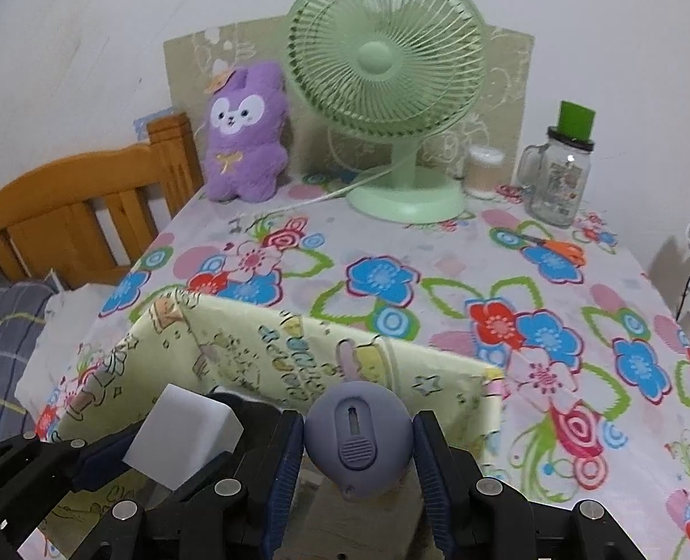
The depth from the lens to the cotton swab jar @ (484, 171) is forty-eight centimetres.
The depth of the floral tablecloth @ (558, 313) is thirty centimetres.
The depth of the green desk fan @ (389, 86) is thirty centimetres.
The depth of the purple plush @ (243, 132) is forty-five centimetres.
